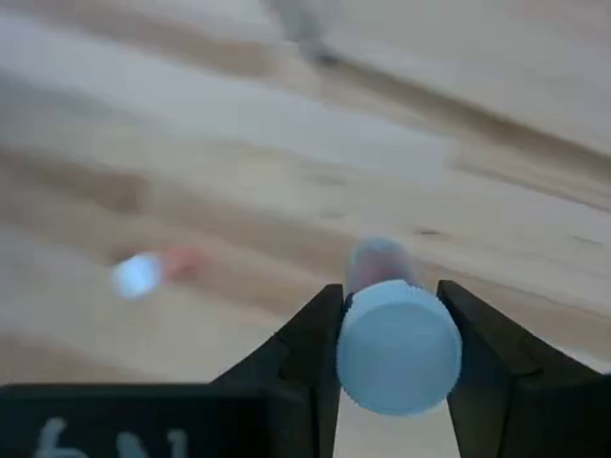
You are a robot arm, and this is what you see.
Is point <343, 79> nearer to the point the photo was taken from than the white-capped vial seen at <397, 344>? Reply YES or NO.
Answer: NO
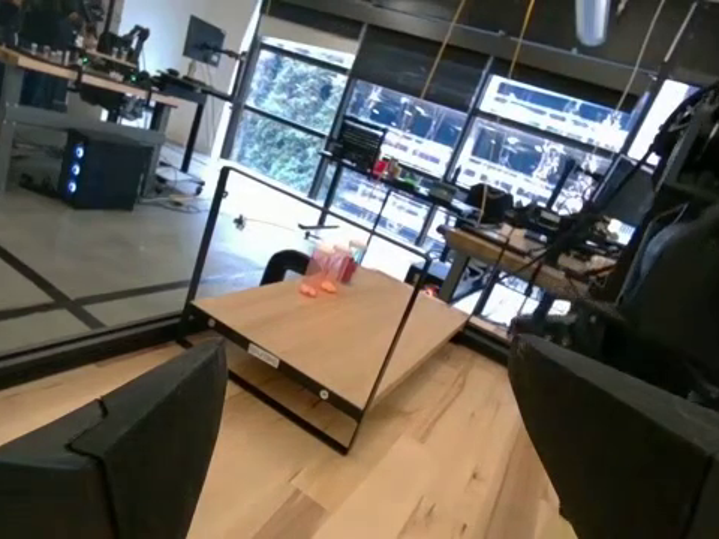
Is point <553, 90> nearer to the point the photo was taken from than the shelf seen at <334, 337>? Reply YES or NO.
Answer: NO
